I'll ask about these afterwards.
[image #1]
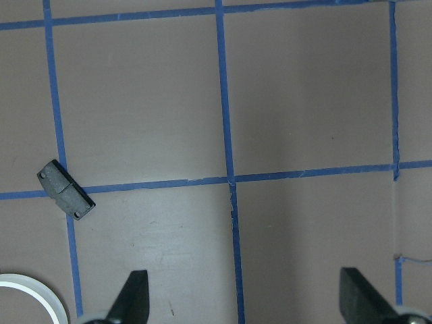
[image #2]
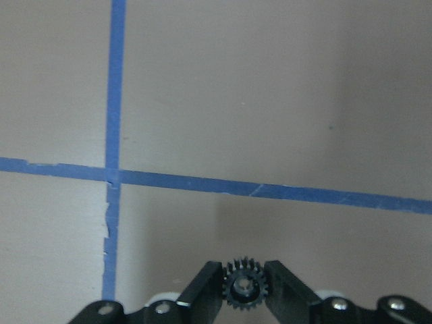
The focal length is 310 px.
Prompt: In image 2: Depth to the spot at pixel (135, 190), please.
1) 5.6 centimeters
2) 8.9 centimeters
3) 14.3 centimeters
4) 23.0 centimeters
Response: 4

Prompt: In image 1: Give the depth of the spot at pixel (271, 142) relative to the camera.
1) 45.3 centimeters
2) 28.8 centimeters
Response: 1

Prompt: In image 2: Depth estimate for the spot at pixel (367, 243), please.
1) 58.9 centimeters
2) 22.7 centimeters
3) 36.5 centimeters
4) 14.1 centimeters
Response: 2

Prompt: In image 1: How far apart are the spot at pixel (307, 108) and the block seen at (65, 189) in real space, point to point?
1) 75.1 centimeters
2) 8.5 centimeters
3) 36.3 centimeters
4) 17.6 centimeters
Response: 3

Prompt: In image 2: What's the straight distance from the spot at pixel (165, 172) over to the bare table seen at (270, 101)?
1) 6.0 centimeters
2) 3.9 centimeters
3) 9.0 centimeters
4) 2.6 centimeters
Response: 3

